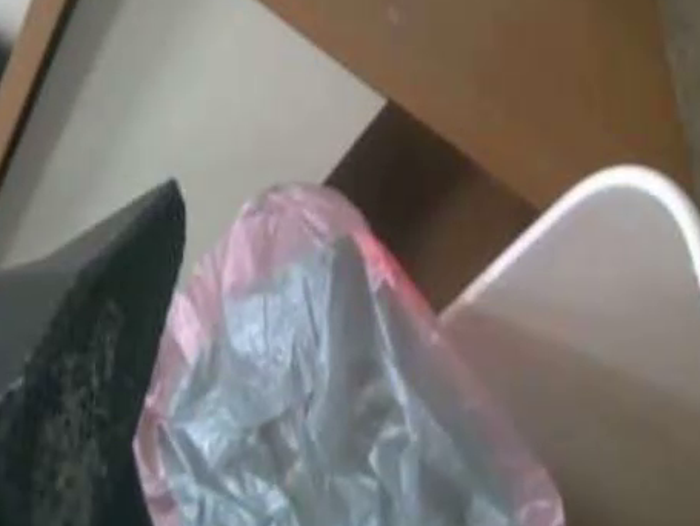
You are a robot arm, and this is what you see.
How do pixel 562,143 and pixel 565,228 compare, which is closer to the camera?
Pixel 565,228 is nearer.
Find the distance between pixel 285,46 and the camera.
Around 14.9 inches.
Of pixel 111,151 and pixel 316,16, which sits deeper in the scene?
Pixel 111,151 is the more distant one.
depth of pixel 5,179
Somewhere near 17.8 inches.
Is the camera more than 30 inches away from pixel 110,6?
No
